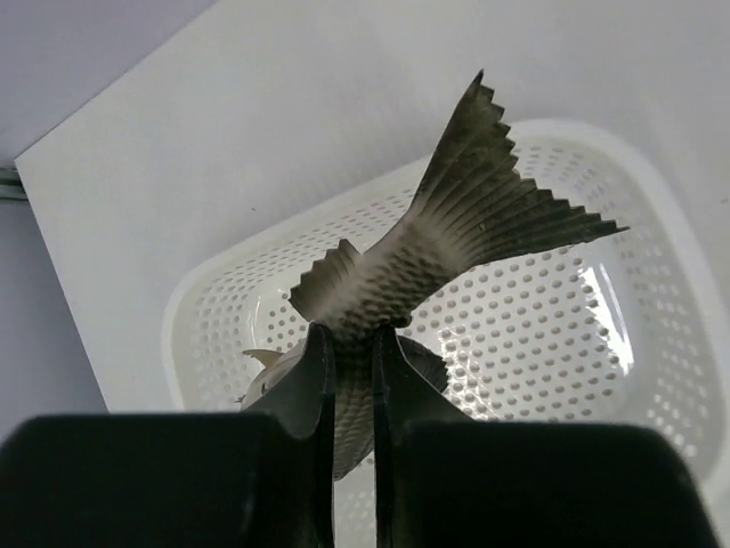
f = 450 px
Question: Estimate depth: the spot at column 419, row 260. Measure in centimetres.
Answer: Around 12 cm

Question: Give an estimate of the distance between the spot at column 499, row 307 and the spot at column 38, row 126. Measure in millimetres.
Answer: Around 494 mm

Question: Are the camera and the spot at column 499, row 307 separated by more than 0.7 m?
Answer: No

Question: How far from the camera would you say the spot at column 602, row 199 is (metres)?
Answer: Around 0.26 m

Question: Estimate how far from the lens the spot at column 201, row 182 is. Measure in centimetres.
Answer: Around 42 cm

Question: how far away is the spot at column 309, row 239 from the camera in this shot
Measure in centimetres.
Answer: Around 34 cm

